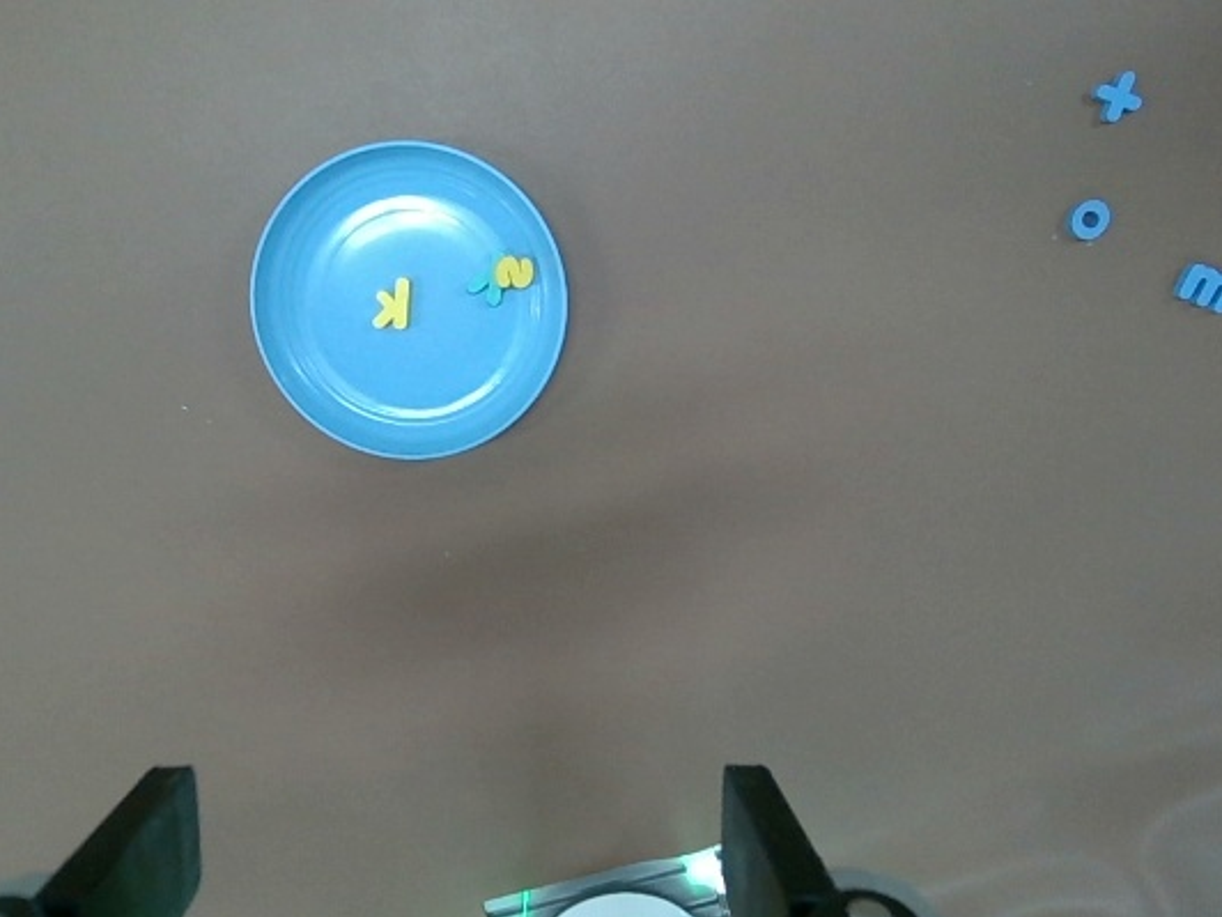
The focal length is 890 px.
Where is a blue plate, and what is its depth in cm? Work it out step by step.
Position in the image: (398, 221)
Edges: (251, 301), (566, 301)
Span in the image = 566 - 251 = 315 px
True span ≈ 19.8 cm
Distance from the camera = focal length · true span / span in the image = 890 · 19.8 / 315 = 55.9 cm
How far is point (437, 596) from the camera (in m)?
0.629
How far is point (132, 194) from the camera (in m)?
0.558
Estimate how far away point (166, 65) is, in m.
0.540
